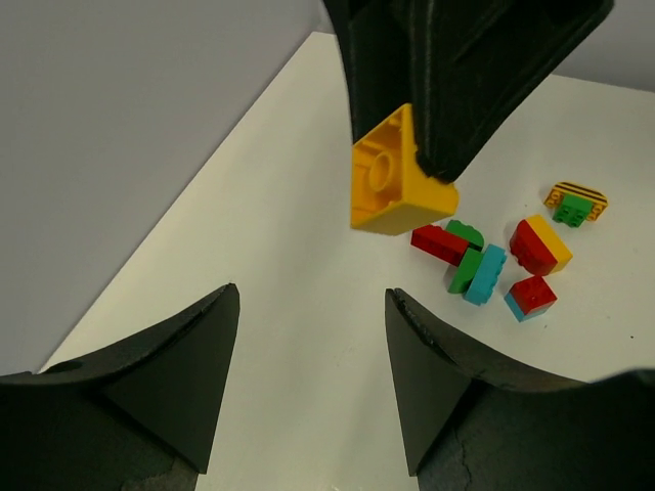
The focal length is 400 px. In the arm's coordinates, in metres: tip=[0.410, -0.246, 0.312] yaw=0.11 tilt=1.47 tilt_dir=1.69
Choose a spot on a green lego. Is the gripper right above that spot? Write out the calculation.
Green lego: at (469, 265)
Where the gripper would land: (357, 430)
Offset right in the picture ≈ 0.131 m
Offset up in the picture ≈ 0.163 m
Picture right, in the arm's axes = (cos(yaw), sin(yaw)) = (cos(0.11), sin(0.11)) = (0.994, 0.110)
Picture up, in the arm's axes = (-sin(yaw), cos(yaw)) = (-0.110, 0.994)
Move = offset right × picture right + offset up × picture up = 0.131 × (0.994, 0.110) + 0.163 × (-0.110, 0.994) = (0.112, 0.176) m
Goal = tip + move = (0.410, -0.246) + (0.112, 0.176) = (0.522, -0.070) m
Length of the move = √(0.112² + 0.176²) = 0.209 m
Lined up (within 0.02 m)? 0.209 ≥ 0.02, so no
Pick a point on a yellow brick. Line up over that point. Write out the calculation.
Yellow brick: at (394, 199)
Where the gripper would land: (357, 430)
Offset right in the picture ≈ 0.031 m
Offset up in the picture ≈ 0.012 m
Picture right, in the arm's axes = (cos(yaw), sin(yaw)) = (cos(0.11), sin(0.11)) = (0.994, 0.110)
Picture up, in the arm's axes = (-sin(yaw), cos(yaw)) = (-0.110, 0.994)
Move = offset right × picture right + offset up × picture up = 0.031 × (0.994, 0.110) + 0.012 × (-0.110, 0.994) = (0.029, 0.015) m
Goal = tip + move = (0.410, -0.246) + (0.029, 0.015) = (0.439, -0.231) m
Length of the move = √(0.029² + 0.015²) = 0.033 m
Lined up before moving (within 0.02 m)? 0.033 ≥ 0.02, so no
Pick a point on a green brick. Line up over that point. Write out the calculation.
Green brick: at (455, 227)
Where the gripper would land: (357, 430)
Offset right in the picture ≈ 0.124 m
Offset up in the picture ≈ 0.215 m
Picture right, in the arm's axes = (cos(yaw), sin(yaw)) = (cos(0.11), sin(0.11)) = (0.994, 0.110)
Picture up, in the arm's axes = (-sin(yaw), cos(yaw)) = (-0.110, 0.994)
Move = offset right × picture right + offset up × picture up = 0.124 × (0.994, 0.110) + 0.215 × (-0.110, 0.994) = (0.100, 0.227) m
Goal = tip + move = (0.410, -0.246) + (0.100, 0.227) = (0.510, -0.019) m
Length of the move = √(0.100² + 0.227²) = 0.248 m
Lined up before moving (within 0.02 m)? 0.248 ≥ 0.02, so no
